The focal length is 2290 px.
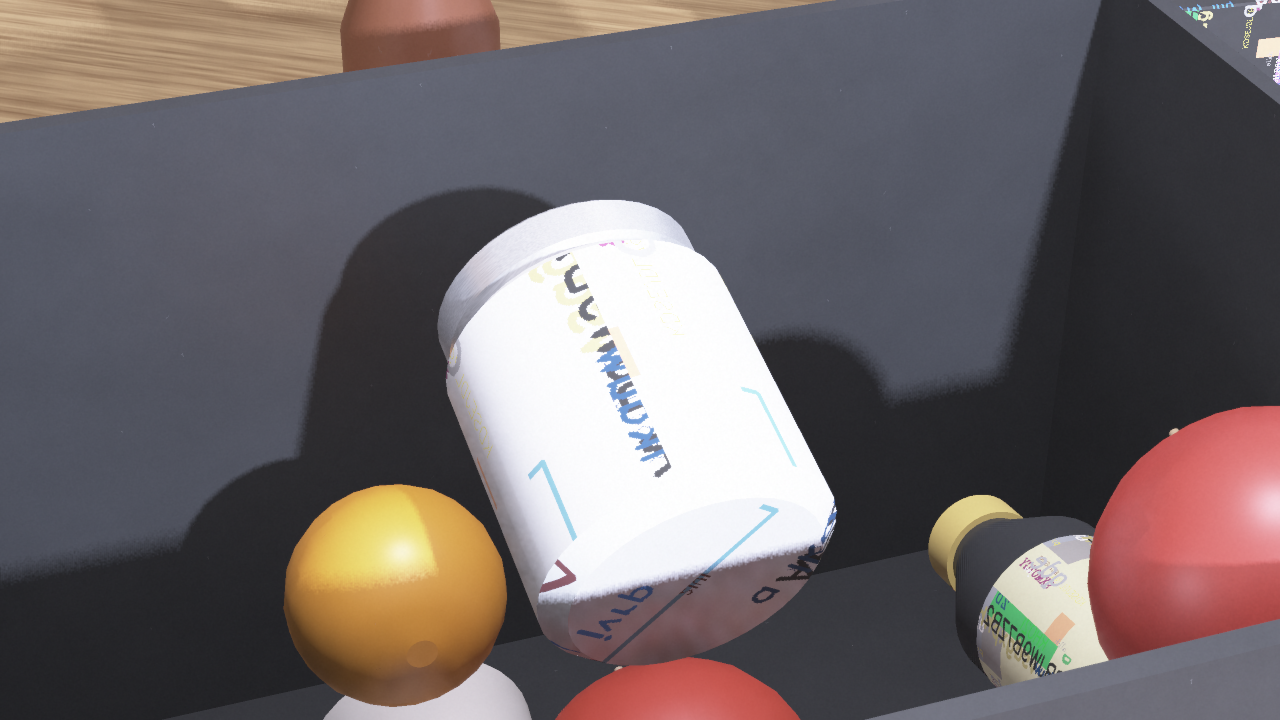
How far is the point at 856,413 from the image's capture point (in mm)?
772

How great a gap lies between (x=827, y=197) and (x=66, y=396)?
240mm

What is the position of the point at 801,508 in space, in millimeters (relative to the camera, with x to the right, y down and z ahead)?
(40, 36, 561)

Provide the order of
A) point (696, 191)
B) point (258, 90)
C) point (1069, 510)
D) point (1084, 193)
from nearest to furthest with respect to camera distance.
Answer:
point (258, 90), point (696, 191), point (1084, 193), point (1069, 510)

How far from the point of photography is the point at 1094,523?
788mm

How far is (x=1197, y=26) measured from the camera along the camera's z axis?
2.220 feet

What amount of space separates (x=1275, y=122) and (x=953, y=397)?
179mm

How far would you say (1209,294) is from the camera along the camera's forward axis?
68.9 centimetres

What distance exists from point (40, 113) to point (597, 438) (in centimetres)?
62.8

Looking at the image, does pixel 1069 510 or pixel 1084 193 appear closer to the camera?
pixel 1084 193

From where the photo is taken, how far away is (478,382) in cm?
58.6

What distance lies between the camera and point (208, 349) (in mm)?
674

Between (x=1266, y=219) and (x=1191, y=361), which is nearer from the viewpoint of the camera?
(x=1266, y=219)

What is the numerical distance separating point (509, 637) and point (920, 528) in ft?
0.499

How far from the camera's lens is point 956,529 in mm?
681

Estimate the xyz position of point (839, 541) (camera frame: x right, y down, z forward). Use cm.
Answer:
(7.0, 6.3, 80.1)

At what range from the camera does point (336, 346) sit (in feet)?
2.259
